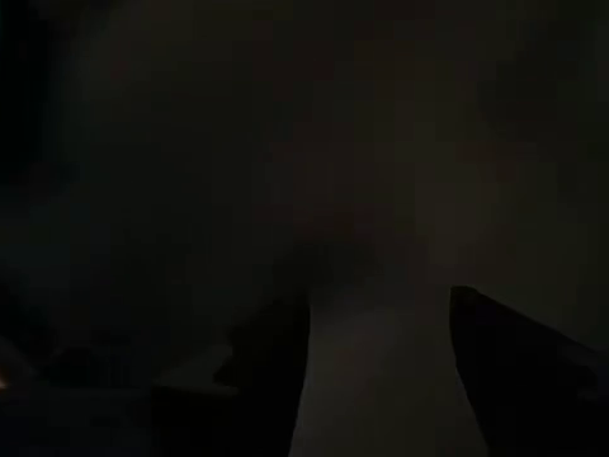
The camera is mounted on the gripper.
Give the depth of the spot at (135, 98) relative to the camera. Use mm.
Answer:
Looks like 260 mm.
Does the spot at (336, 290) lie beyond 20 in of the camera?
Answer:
no
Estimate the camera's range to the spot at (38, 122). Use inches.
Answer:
About 10 in.
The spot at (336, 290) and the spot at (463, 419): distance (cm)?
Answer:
11 cm
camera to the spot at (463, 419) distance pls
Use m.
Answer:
I'd estimate 0.24 m.
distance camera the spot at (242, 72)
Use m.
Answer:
Roughly 0.26 m from the viewpoint.
